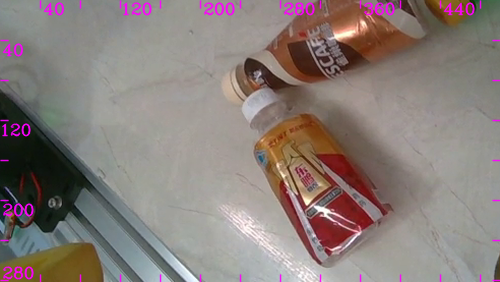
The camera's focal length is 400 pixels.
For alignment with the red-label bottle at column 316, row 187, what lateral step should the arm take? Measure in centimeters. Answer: For the red-label bottle at column 316, row 187: 1.4 cm to the right.
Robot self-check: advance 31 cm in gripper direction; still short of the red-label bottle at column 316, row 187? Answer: no
